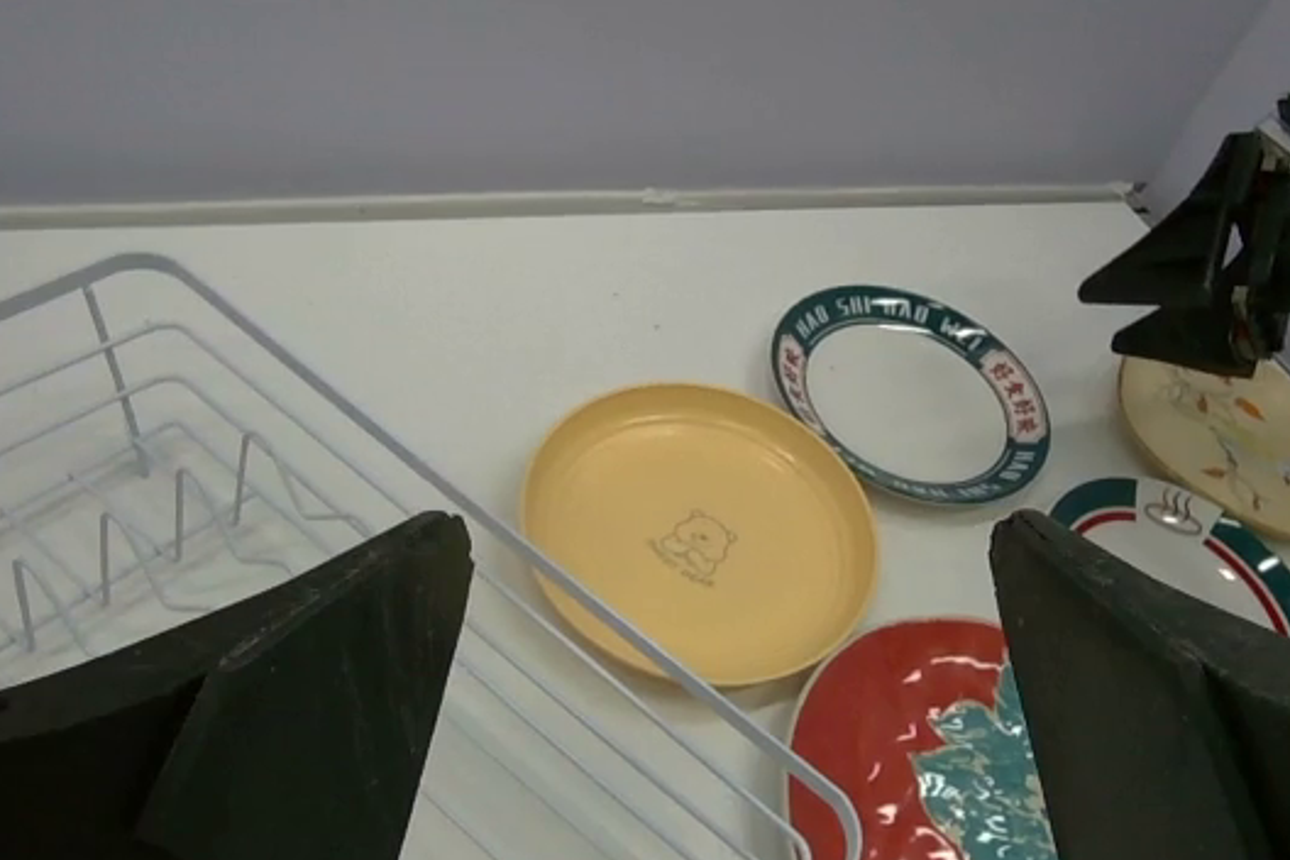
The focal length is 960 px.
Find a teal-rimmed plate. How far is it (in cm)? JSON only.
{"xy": [932, 409], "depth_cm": 66.0}
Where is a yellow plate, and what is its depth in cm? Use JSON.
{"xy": [692, 502], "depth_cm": 54.6}
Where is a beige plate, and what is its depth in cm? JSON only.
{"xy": [1252, 440], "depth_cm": 72.9}
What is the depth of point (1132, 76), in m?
0.873
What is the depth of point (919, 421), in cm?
64.9
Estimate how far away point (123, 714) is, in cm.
7.1
